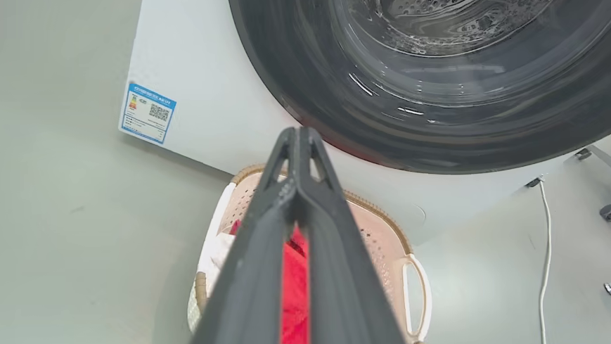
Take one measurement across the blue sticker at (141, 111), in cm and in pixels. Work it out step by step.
Real size ≈ 7.3 cm
Endpoints: (124, 105), (170, 121)
Size in pixels = sqrt((170 - 124)^2 + (121 - 105)^2) = 49 px
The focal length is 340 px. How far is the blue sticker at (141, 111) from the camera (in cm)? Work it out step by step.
Depth = focal length * real size / size in pixels = 340 * 7.3 / 49 = 50.7 cm
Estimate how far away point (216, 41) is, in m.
0.42
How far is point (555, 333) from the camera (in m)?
0.77
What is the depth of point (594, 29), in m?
0.35
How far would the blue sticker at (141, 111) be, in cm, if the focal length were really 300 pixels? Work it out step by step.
Depth = focal length * real size / size in pixels = 300 * 7.3 / 49 = 44.7 cm
